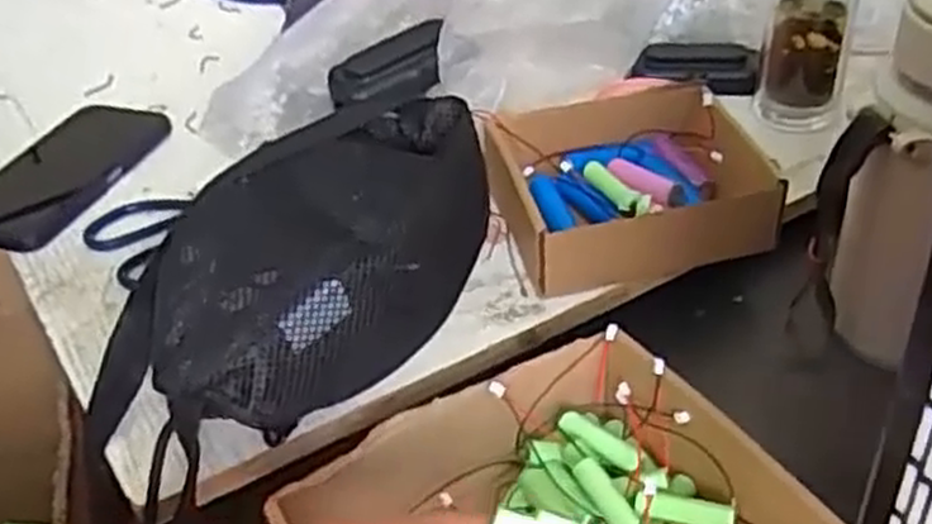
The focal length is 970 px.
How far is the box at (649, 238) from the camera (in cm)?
63.4
